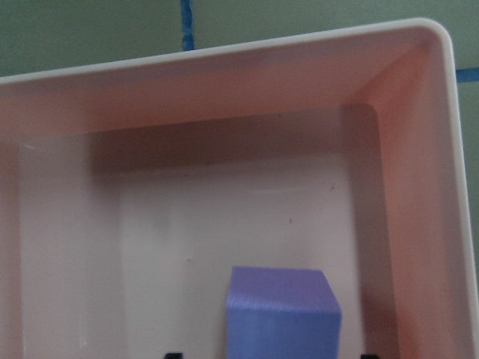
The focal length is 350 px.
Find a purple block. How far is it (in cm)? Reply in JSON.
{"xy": [283, 312], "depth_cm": 20.1}
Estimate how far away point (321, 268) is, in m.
0.257
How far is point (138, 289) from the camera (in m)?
0.279
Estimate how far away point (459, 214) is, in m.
0.153
